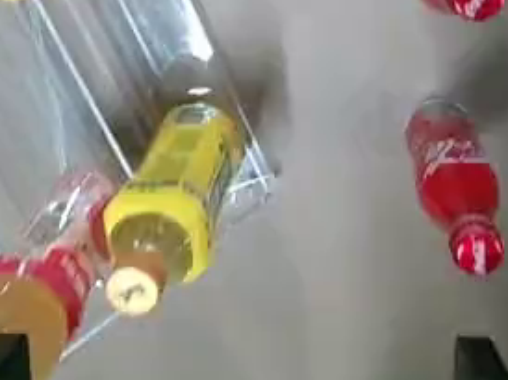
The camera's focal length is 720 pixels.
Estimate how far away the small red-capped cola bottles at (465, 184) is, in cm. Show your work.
Real size ~ 5.3 cm
Endpoints: (417, 196), (498, 176)
Size in pixels = sqrt((498 - 417)**2 + (196 - 176)**2) = 83 px
Distance from the camera = focal length * real size / size in pixels = 720 * 5.3 / 83 = 46.0 cm
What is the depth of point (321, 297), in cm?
63.2
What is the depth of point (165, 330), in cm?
65.9
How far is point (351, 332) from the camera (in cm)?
64.2
